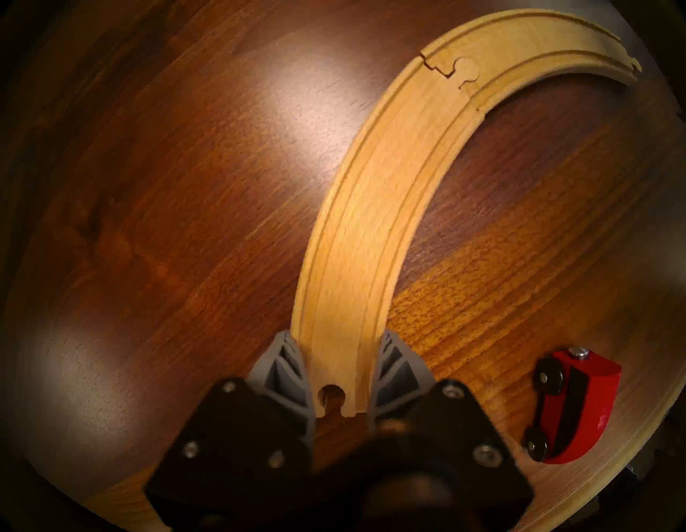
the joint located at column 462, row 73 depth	9.9 centimeters
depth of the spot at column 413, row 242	11.8 centimeters
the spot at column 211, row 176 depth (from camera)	11.7 centimeters
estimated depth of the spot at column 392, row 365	9.8 centimeters
